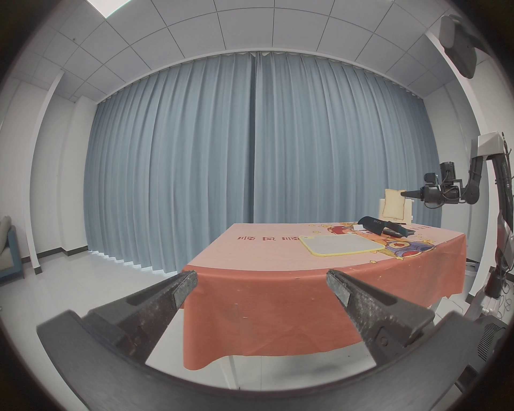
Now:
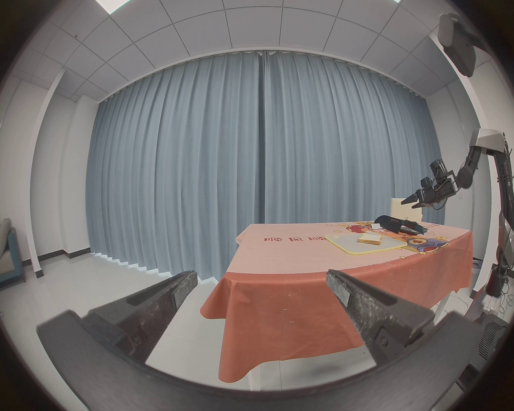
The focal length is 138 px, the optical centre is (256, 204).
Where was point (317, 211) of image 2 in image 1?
[307, 211]
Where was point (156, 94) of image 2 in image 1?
[152, 96]
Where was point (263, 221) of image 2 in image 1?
[251, 221]
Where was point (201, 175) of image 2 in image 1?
[192, 175]
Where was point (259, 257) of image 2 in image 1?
[224, 254]
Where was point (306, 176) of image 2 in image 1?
[296, 177]
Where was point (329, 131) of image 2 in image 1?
[321, 131]
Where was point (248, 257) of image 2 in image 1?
[214, 253]
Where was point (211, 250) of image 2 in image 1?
[202, 249]
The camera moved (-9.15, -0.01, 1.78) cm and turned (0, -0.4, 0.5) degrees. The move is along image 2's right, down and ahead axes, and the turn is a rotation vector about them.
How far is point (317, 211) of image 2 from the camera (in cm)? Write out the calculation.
Same point in image 1: (307, 211)
Lens distortion: small
With the camera's turn undone = (307, 211) rotated by (0, 0.4, -0.5) degrees = (308, 211)
Disparity in x = 308 - 317 = -9 px, too small to triangulate
Depth ≈ 126.6 cm
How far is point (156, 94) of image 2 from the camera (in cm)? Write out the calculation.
Same point in image 1: (152, 96)
Lens distortion: too large to triangulate
Depth ≈ 129.6 cm
